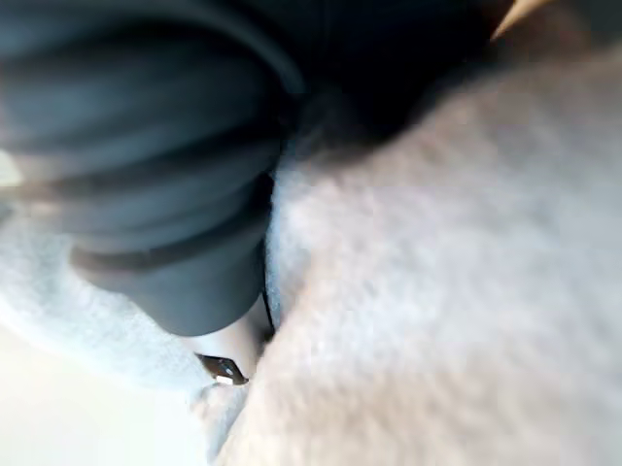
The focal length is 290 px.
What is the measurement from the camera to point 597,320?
57mm

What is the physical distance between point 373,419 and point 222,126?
0.09 m

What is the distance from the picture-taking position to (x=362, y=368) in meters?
0.09

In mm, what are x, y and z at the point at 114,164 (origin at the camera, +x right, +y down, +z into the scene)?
(-44, -19, 68)

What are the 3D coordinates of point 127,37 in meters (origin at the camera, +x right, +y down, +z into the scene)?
(-0.026, -0.031, 0.043)

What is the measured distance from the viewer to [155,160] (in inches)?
2.72

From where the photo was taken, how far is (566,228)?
69 millimetres

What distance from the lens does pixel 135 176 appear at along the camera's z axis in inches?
2.74

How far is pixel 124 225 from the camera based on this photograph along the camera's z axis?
0.251ft

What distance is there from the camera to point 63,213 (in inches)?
2.87

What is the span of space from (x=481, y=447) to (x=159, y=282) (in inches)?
3.48

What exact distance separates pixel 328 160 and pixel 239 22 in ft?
0.11

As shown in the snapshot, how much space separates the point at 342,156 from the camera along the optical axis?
0.07 metres

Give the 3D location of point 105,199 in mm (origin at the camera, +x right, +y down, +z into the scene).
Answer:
(-48, -11, 71)

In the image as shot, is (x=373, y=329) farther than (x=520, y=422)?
Yes

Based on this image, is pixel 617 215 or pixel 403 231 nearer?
pixel 617 215

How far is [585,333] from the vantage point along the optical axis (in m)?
0.06

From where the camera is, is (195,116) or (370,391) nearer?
(195,116)

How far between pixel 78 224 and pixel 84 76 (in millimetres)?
45

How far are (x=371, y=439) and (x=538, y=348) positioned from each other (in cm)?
5.1
